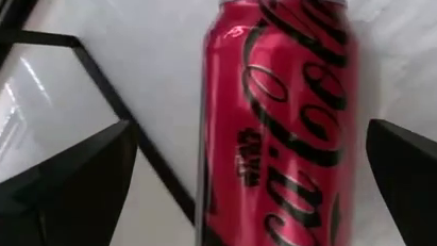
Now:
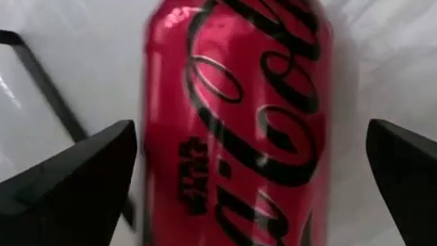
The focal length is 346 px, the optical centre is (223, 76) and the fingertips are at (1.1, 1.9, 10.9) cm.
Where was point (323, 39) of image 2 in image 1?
[350, 50]
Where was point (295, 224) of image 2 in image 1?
[327, 196]
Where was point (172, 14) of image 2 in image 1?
[229, 31]
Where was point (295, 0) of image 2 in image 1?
[328, 20]
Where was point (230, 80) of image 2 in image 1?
[278, 84]
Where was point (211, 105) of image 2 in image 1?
[262, 104]
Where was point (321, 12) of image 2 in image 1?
[348, 27]
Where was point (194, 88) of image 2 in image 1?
[248, 90]
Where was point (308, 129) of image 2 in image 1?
[339, 123]
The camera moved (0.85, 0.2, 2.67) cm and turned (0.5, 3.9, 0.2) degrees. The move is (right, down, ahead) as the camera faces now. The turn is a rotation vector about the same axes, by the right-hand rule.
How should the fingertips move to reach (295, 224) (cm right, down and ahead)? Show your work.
In image 1: (327, 196)
Lens distortion: small
Without the rotation = (327, 196) rotated by (-0.5, -3.9, -0.2) degrees = (302, 197)
Disparity in y = 197 - 224 = -27 px
Pixels from centre = 197 - 76 = 121 px
Depth = (focal length · move down - pixels from centre · move ahead) / disparity = (346 · 0.2 - 121 · 2.67) / (-27) = (69.2 - 323.07) / (-27) = -253.87 / (-27) = 9.4 cm
Right of the camera = (x - centre x) · depth / focal length = (295 - 223) · 9.4 / 346 = 2.0 cm
Down from the camera = (y - centre y) · depth / focal length = (224 - 76) · 9.4 / 346 = 4.0 cm
From the fingertips = (right, down, depth) - fingertips = (2.0, 4.0, 9.4) - (1.1, 1.9, 10.9) = (0.9, 2.1, -1.5) cm
Would closing now pinch that exact spot? maybe
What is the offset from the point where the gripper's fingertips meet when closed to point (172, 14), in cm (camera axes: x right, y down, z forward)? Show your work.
In image 1: (229, 31)
Lens distortion: small
Without the rotation = (229, 31) rotated by (-0.5, -3.9, -0.2) degrees = (205, 34)
Disparity in x = 205 - 172 = 33 px
Pixels from centre = 205 - 223 = -18 px
Depth = (focal length · move right - pixels from centre · move ahead) / disparity = (346 · 0.85 - (-18) · 2.67) / 33 = (294.1 - (-48.06)) / 33 = 342.16 / 33 = 10.4 cm
Right of the camera = (x - centre x) · depth / focal length = (172 - 223) · 10.4 / 346 = -1.5 cm
Down from the camera = (y - centre y) · depth / focal length = (14 - 76) · 10.4 / 346 = -1.9 cm
From the fingertips = (right, down, depth) - fingertips = (-1.5, -1.9, 10.4) - (1.1, 1.9, 10.9) = (-2.6, -3.8, -0.5) cm
Would closing now pinch that exact spot? no
